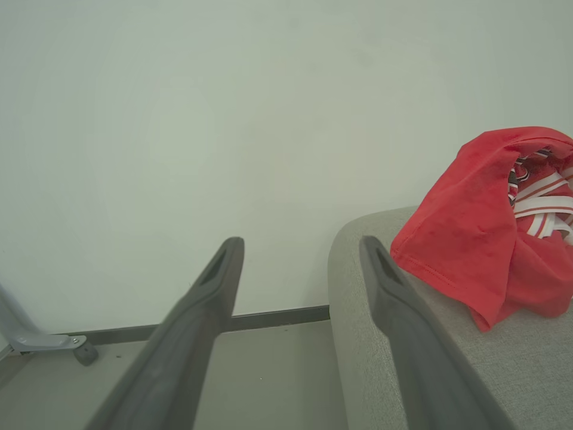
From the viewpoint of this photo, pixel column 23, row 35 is 57.2 cm away.
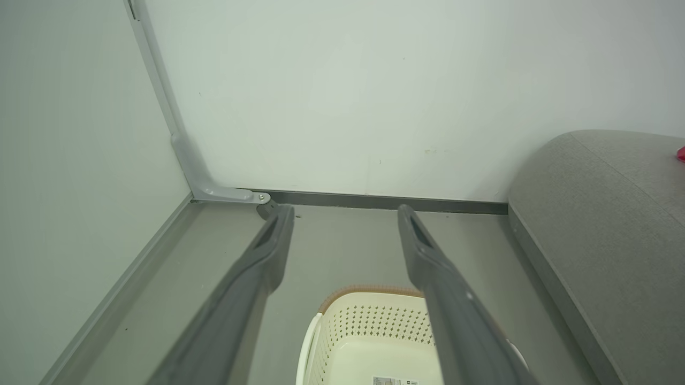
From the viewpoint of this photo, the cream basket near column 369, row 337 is 53.3 cm away.
